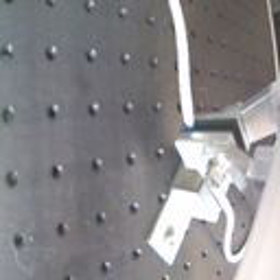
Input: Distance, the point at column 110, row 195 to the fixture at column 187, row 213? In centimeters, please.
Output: 6.8 centimeters
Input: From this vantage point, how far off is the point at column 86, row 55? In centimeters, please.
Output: 13.3 centimeters
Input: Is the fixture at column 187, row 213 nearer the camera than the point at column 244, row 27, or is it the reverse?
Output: the fixture at column 187, row 213
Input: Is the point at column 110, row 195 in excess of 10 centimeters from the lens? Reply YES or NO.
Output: YES
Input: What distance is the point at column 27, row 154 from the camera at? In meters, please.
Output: 0.112 meters
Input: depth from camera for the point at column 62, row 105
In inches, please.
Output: 4.9 inches
